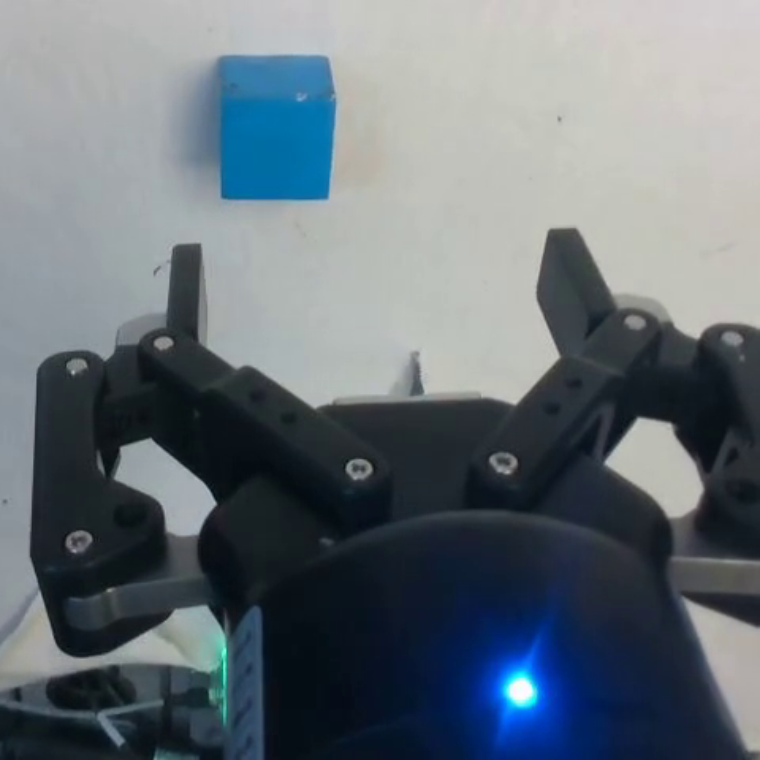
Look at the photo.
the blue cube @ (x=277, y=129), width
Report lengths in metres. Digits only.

0.051

